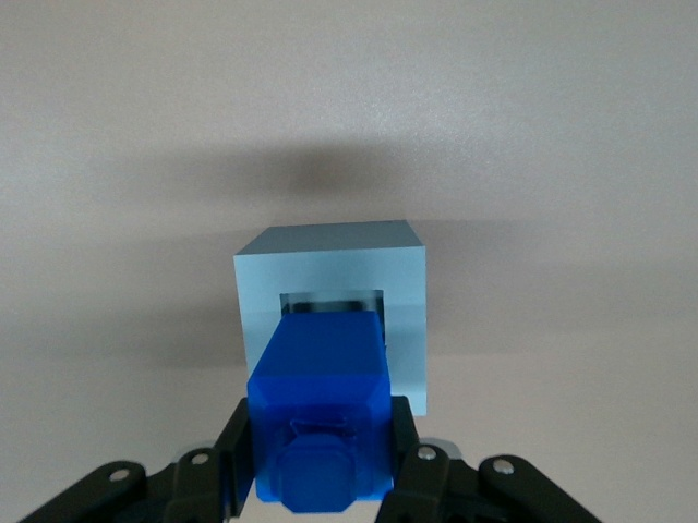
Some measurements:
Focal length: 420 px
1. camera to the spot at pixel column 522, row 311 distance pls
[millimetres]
284 mm or so.
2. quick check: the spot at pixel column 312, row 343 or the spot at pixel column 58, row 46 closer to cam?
The spot at pixel column 312, row 343, it seems.
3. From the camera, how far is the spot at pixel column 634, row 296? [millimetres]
That's 281 mm.
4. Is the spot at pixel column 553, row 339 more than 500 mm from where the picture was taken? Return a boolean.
False
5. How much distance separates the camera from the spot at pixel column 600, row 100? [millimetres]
About 253 mm from the camera.
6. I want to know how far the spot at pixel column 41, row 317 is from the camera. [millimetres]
Maybe 289 mm.
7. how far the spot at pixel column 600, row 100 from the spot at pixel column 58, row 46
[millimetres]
Approximately 327 mm.
